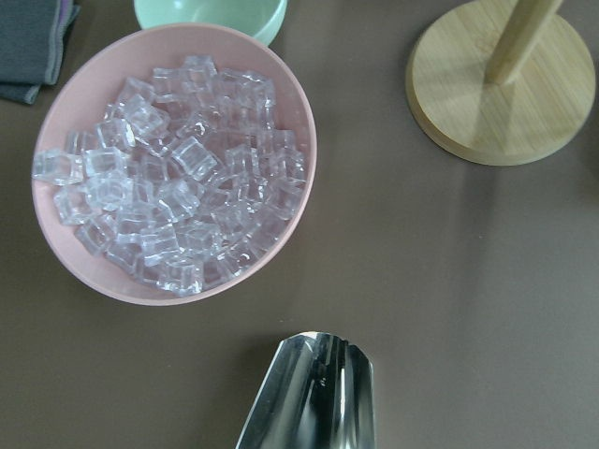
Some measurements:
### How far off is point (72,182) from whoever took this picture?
31.3 centimeters

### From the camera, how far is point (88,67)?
31.5 centimeters

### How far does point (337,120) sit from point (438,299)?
17.5 centimeters

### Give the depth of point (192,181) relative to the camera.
34.0 centimeters

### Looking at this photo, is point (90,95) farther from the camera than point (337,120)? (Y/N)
N

